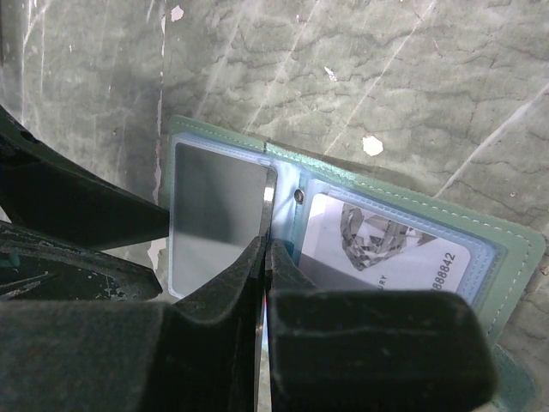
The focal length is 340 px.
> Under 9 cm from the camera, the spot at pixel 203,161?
No.
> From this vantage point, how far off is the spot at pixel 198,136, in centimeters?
Looks like 15.8 cm.
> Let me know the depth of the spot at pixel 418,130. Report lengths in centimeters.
Its depth is about 10.9 cm.
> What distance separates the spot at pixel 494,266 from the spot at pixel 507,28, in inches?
I'd say 2.7 in.
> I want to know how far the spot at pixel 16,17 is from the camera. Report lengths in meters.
That's 0.246 m.
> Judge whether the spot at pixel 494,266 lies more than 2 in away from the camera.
Yes.
